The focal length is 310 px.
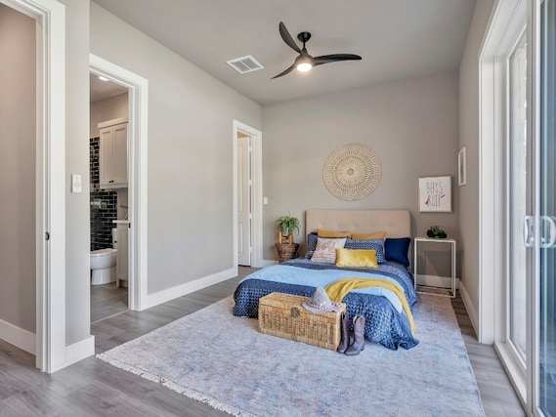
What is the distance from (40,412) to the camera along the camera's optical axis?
160cm

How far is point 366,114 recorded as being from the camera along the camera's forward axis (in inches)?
187

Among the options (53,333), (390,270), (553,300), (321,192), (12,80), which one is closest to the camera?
(553,300)

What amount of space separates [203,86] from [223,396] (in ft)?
12.1

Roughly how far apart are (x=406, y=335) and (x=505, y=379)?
62 centimetres

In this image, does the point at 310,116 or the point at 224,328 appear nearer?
the point at 224,328

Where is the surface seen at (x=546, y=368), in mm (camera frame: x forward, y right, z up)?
(1550, 1302, -779)

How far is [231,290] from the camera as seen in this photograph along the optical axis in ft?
13.2

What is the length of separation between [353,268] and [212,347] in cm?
186

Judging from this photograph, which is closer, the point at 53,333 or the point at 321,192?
the point at 53,333

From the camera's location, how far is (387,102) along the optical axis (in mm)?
4629

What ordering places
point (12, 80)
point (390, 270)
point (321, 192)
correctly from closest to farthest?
point (12, 80), point (390, 270), point (321, 192)

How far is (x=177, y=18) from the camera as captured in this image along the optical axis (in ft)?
9.64

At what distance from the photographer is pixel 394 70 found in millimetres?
4212

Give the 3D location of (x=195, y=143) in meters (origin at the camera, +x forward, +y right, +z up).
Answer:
(4.01, -1.08, 0.86)

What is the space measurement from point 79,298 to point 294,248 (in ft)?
10.7

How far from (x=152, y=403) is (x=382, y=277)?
2228 millimetres

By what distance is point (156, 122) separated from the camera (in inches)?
135

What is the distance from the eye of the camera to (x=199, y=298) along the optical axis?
3646 mm

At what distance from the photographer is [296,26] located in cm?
312

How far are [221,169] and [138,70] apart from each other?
1.71 m

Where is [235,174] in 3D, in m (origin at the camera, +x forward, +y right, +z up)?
(4.80, -0.68, 0.54)
